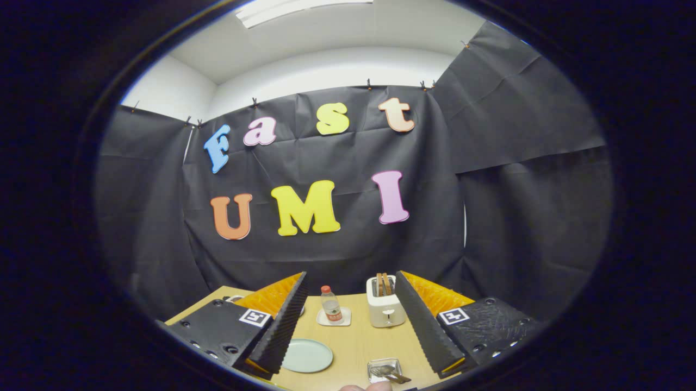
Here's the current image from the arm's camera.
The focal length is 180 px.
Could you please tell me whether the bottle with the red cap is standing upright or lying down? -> The bottle is standing upright.
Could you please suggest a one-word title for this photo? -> Tabletop
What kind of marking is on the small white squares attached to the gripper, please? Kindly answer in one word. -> Tag
What distance separates the white toaster at (385, 309) from the camera (inches)? -> 16.9 in.
